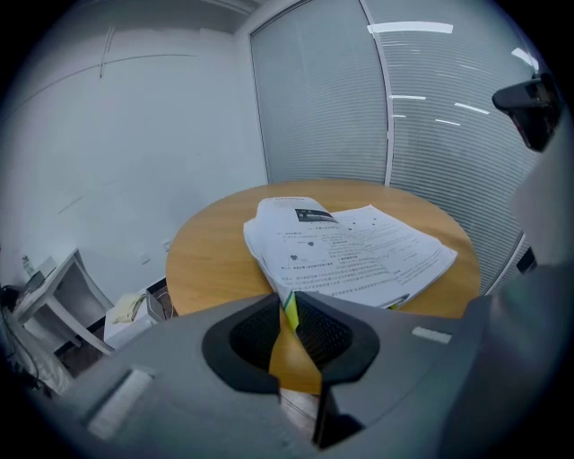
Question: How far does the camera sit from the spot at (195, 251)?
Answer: Maybe 0.277 m.

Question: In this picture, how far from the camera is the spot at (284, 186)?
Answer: Looks like 0.766 m.

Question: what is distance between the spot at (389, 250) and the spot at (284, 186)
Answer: I get 0.657 m.

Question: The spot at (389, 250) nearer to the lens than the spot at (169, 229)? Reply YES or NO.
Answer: YES

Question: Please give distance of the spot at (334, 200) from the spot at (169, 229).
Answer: Roughly 1.367 m in a straight line.

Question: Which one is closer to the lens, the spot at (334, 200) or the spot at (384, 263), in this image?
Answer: The spot at (384, 263), it seems.

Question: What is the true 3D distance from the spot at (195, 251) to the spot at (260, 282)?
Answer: Best guess: 0.195 m.

